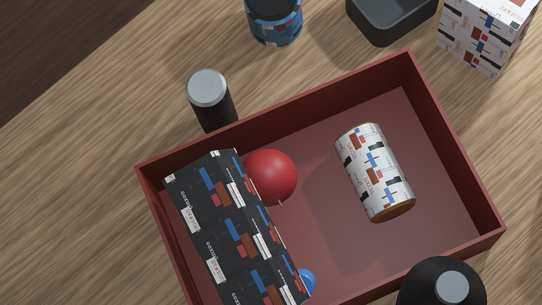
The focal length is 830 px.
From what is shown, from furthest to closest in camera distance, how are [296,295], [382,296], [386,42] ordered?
[386,42], [382,296], [296,295]

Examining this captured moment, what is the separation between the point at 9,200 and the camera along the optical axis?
1.17 meters

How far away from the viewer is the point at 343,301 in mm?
969

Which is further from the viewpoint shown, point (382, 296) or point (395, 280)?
point (382, 296)

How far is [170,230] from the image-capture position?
108.8 cm

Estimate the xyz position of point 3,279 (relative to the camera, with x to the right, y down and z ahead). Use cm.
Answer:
(-36.5, 17.3, 113.6)

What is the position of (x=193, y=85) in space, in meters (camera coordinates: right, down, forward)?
(-0.098, -0.085, 1.053)

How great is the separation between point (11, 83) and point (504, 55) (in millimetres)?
1494

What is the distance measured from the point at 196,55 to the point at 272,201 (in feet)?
0.94

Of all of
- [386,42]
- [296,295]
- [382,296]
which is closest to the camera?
[296,295]

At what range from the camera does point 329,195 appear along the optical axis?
3.705ft

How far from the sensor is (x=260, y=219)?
985 mm

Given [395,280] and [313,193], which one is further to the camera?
[313,193]

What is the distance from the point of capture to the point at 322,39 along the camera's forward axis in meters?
1.20

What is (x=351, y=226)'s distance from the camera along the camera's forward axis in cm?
111.4

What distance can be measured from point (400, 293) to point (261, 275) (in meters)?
0.17

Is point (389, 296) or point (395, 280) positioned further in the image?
point (389, 296)

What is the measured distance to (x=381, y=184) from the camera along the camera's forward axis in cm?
106.0

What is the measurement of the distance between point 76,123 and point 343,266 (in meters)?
0.43

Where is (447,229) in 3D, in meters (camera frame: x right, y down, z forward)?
(0.233, 0.102, 1.102)

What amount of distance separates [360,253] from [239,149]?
0.21m

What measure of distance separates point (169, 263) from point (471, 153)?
43.7cm

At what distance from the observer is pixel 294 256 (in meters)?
1.11
